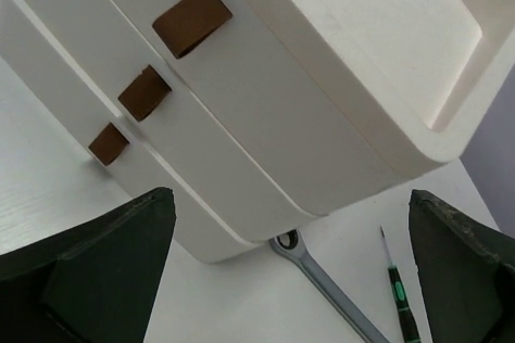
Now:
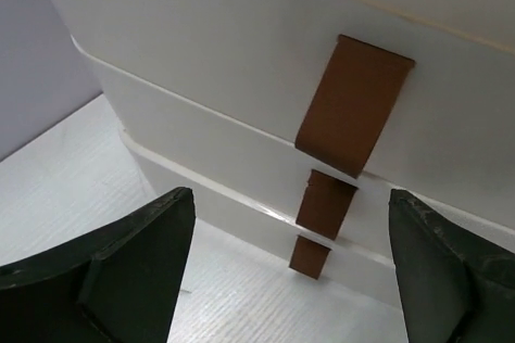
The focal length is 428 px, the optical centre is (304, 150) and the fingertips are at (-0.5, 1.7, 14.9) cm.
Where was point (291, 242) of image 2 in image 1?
[100, 125]
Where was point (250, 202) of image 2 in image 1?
[81, 73]
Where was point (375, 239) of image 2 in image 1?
[164, 140]
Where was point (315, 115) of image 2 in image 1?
[169, 15]
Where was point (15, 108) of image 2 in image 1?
out of view
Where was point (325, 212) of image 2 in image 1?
[139, 99]
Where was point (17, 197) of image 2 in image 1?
out of view
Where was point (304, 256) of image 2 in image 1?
[106, 141]
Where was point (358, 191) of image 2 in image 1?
[170, 92]
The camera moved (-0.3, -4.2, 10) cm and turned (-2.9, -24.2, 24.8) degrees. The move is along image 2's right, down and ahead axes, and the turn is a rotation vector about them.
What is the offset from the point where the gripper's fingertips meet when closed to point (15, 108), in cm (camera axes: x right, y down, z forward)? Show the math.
Match in image 1: out of view, so can't triangulate
Depth ≈ 30.0 cm
Right of the camera ≈ -20.5 cm
Down from the camera ≈ -3.0 cm
From the fingertips = (right, down, depth) - fingertips = (-20.5, -3.0, 30.0) - (-0.5, 1.7, 14.9) = (-20.0, -4.7, 15.1) cm
Between the fingers? no
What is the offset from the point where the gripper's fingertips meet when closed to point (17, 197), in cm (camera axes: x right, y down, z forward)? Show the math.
Match in image 1: out of view, so can't triangulate
Depth ≈ 30.4 cm
Right of the camera ≈ -20.7 cm
Down from the camera ≈ 3.3 cm
From the fingertips = (right, down, depth) - fingertips = (-20.7, 3.3, 30.4) - (-0.5, 1.7, 14.9) = (-20.2, 1.6, 15.5) cm
Between the fingers? no
